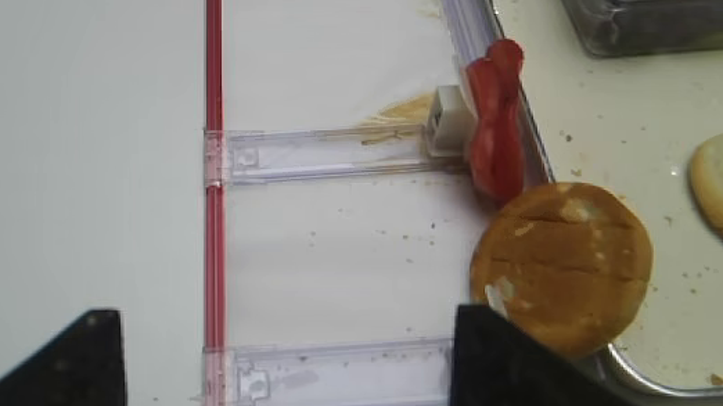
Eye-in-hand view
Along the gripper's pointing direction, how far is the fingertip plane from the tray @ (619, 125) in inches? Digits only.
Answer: 11.5
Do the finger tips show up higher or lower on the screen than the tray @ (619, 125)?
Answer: lower
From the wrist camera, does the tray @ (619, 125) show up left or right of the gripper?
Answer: right
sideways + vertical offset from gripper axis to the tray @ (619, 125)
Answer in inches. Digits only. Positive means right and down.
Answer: 8.0, 1.5
